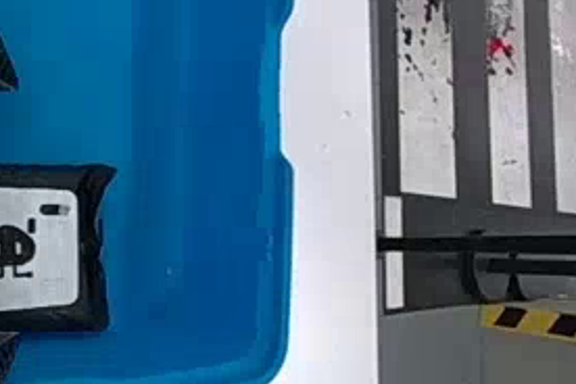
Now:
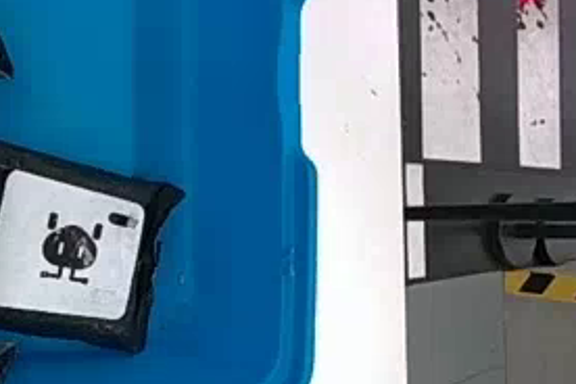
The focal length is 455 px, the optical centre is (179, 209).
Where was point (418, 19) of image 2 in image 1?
[396, 61]
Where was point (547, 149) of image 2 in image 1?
[519, 188]
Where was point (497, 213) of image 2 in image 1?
[472, 245]
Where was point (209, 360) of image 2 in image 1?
[192, 340]
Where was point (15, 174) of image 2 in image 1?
moved
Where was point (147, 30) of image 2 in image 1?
[145, 43]
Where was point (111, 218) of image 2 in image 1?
moved
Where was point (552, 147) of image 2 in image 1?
[522, 186]
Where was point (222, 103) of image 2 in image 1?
[210, 110]
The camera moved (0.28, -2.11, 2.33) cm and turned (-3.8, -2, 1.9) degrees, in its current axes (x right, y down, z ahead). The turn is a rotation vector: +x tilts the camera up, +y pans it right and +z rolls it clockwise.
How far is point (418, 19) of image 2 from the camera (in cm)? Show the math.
In image 1: (396, 61)
Lens distortion: small
Without the rotation = (396, 61) rotated by (3.8, 2, -1.9) degrees = (416, 16)
Shift in y = 16 - 19 = -3 px, too small to triangulate
Estimated depth ≈ 164.9 cm
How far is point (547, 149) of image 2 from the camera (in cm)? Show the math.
In image 1: (519, 188)
Lens distortion: small
Without the rotation = (519, 188) rotated by (3.8, 2, -1.9) degrees = (545, 145)
Shift in y = 145 - 149 = -4 px, too small to triangulate
Estimated depth ≈ 214.0 cm
